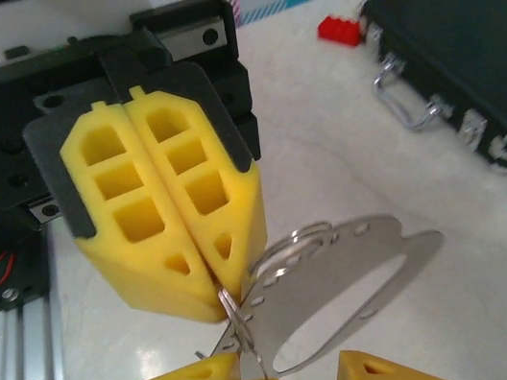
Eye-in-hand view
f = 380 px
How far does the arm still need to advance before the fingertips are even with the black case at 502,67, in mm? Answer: 359
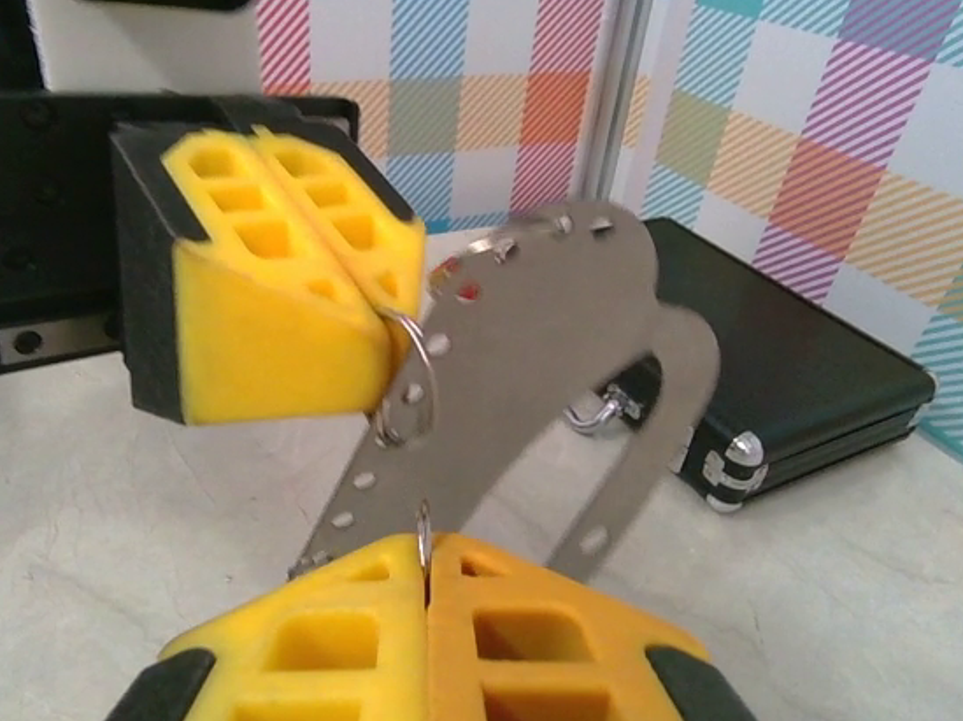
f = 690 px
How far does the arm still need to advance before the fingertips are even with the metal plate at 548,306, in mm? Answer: 36
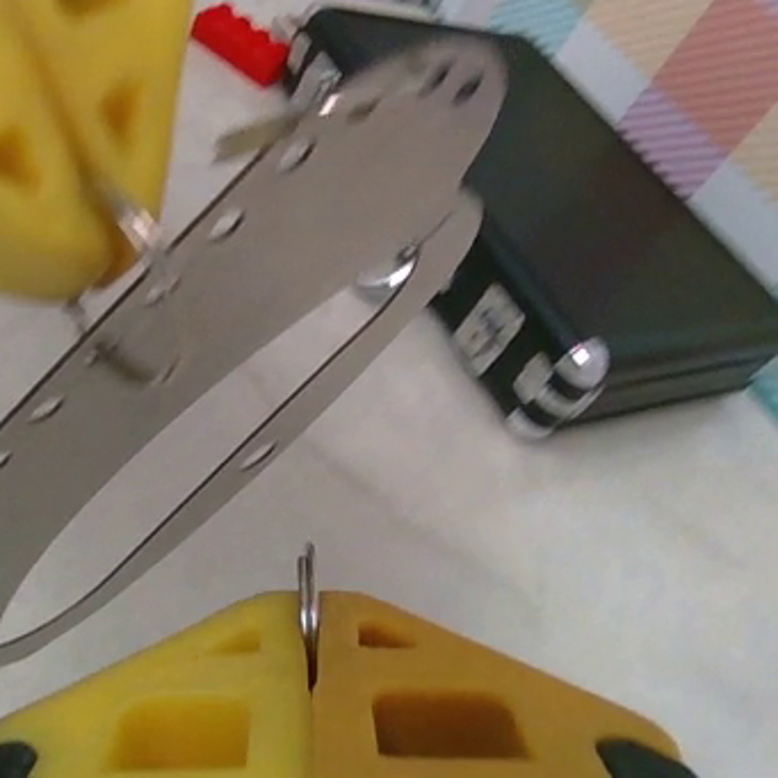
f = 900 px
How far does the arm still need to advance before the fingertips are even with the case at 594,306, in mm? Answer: 322
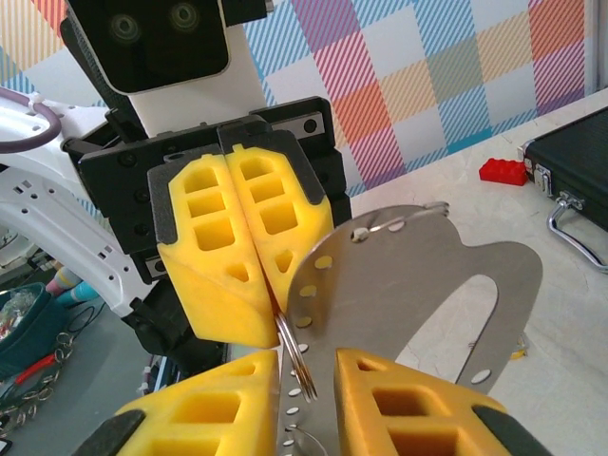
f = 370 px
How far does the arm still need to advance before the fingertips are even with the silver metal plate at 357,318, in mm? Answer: 18
